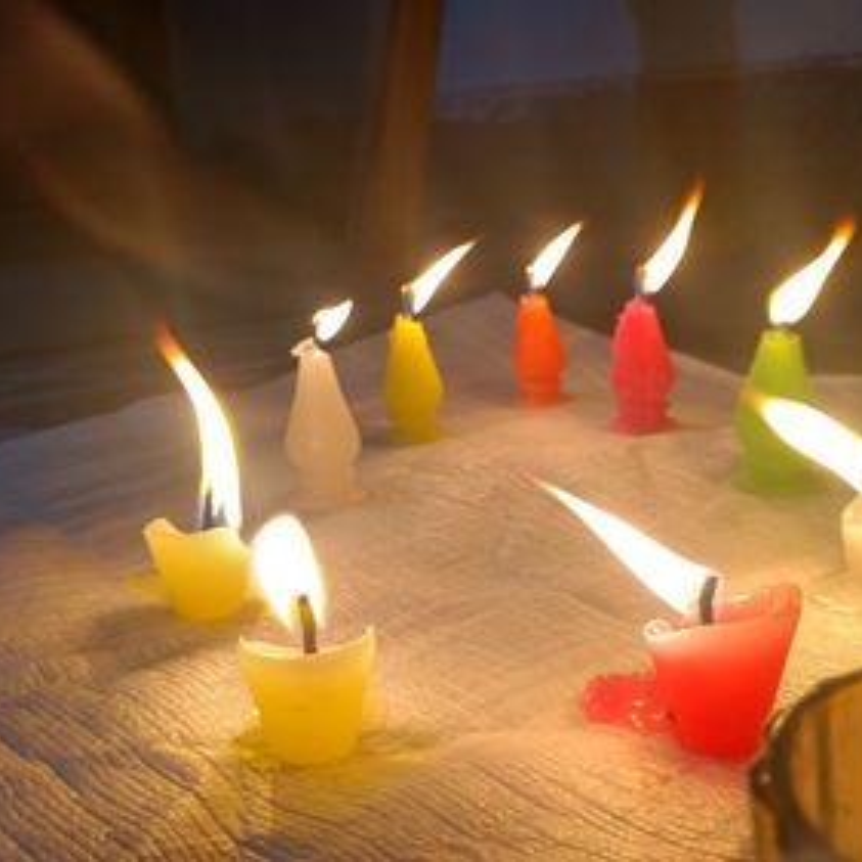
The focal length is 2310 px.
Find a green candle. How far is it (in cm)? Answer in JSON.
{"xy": [783, 378], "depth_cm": 53.8}
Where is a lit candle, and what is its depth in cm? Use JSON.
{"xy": [219, 519], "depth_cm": 50.5}
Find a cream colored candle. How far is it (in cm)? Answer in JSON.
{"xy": [308, 670], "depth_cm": 42.7}
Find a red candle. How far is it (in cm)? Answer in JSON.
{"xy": [694, 648], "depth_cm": 41.9}
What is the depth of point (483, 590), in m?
0.50
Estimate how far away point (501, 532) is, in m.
0.54
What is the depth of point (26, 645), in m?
0.49
